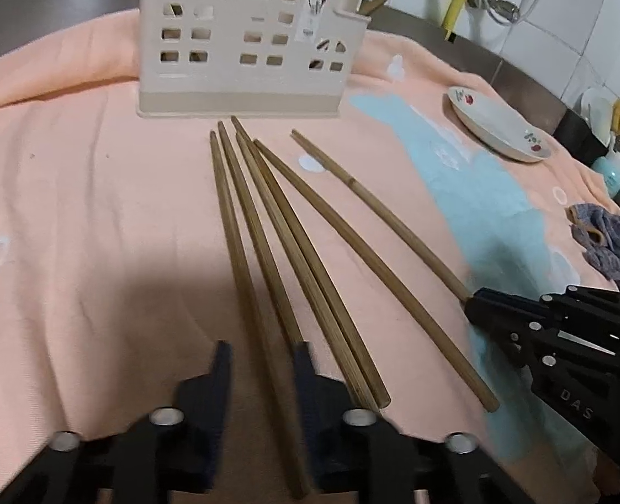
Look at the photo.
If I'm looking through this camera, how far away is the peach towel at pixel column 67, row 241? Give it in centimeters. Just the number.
14.3
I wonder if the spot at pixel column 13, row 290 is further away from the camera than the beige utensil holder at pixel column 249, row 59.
no
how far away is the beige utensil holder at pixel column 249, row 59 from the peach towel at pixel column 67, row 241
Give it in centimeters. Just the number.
19.2
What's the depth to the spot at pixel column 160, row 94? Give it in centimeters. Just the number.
23.0
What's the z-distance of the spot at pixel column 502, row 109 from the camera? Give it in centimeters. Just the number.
48.5
